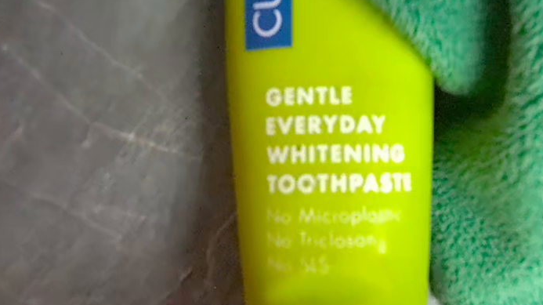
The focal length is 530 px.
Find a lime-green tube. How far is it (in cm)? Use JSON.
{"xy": [328, 81], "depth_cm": 7.8}
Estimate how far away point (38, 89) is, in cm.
9.2
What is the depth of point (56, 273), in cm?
9.4
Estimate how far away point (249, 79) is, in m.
0.082
